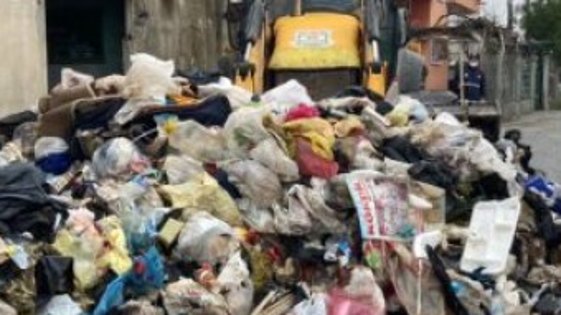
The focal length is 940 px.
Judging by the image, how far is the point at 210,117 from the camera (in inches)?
241

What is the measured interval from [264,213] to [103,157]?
1.15 metres

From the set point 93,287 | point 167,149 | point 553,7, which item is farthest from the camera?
point 553,7

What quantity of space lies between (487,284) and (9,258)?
7.78 ft

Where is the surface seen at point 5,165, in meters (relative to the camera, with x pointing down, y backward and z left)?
(0.05, -5.32, 1.55)

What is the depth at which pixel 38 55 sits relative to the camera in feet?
30.8

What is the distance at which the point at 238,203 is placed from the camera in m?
5.24

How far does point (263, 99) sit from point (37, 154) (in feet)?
5.11

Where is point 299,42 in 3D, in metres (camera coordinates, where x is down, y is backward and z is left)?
(-1.05, -8.60, -0.17)

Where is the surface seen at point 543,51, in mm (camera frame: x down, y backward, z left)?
(-3529, -31509, -8814)

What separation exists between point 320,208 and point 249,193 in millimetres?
444

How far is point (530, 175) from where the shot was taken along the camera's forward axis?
6868 mm

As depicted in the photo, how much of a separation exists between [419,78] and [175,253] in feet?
20.0

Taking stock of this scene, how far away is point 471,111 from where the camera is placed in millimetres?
8833

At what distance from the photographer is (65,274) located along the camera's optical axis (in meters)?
4.23

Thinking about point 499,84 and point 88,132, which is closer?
point 88,132

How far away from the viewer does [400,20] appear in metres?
9.14

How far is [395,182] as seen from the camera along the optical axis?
205 inches

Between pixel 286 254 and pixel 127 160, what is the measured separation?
122 cm

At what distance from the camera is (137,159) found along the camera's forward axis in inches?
222

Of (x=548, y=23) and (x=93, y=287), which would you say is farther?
(x=548, y=23)

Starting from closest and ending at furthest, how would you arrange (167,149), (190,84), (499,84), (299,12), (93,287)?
(93,287) < (167,149) < (190,84) < (299,12) < (499,84)

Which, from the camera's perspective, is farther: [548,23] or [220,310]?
[548,23]
